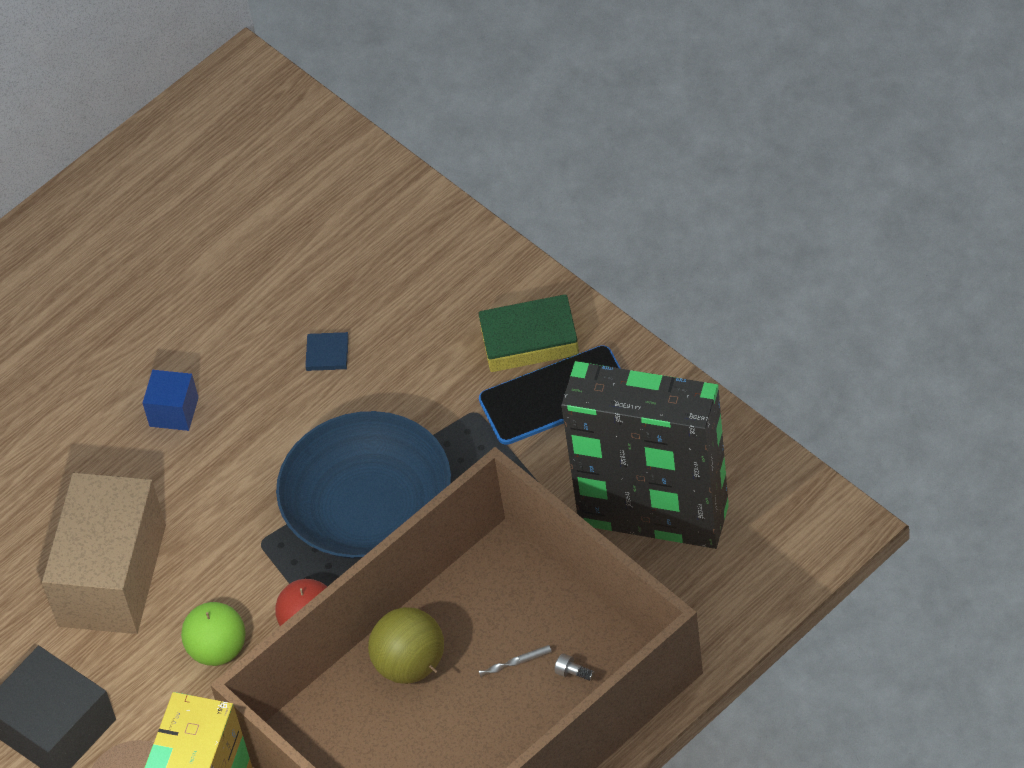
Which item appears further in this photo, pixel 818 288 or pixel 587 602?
pixel 818 288

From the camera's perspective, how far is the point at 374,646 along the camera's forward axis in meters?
3.919

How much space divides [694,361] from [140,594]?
1.289 meters

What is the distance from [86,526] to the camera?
4012 mm

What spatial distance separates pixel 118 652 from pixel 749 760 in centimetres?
104.1

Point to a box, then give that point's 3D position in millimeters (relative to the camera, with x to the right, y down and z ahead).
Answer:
[104,553], at (-430, 179, 3990)

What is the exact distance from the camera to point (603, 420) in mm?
3881

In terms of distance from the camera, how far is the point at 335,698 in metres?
3.960

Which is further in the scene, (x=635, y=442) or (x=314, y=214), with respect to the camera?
(x=314, y=214)

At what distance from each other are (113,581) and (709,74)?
1.730 meters

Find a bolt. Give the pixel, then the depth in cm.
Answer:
(572, 668), 393.4 cm

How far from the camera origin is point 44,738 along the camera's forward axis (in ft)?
12.791

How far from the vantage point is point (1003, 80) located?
5352 mm

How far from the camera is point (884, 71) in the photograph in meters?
5.383

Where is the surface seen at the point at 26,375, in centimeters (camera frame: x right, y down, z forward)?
(-54.5, -1.0, 424.9)

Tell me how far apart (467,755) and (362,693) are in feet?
0.450

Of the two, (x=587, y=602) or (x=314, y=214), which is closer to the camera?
(x=587, y=602)

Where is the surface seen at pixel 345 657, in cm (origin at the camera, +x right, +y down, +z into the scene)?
(-17.6, 28.8, 398.8)

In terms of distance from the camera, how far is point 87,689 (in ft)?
12.888
